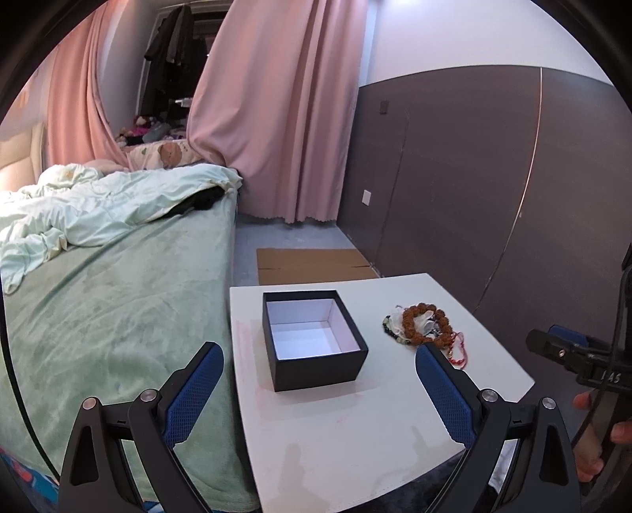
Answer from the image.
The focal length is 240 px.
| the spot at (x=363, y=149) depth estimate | 147.0 cm |
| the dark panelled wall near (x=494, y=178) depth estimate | 61.3 cm |
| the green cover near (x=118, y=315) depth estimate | 28.1 cm |
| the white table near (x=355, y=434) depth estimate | 21.4 cm |
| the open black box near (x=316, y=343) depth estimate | 32.3 cm |
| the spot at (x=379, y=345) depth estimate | 33.6 cm |
